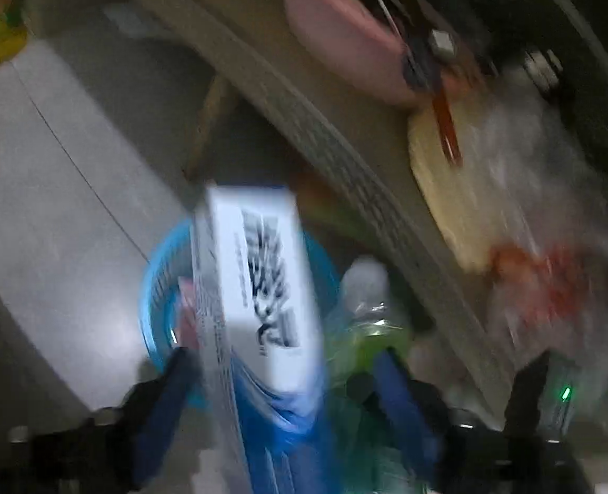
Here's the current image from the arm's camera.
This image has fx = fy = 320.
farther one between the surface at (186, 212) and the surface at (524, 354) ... surface at (186, 212)
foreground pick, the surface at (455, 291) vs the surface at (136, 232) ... surface at (455, 291)
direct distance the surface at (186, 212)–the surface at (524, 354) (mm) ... 542
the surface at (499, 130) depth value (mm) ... 226
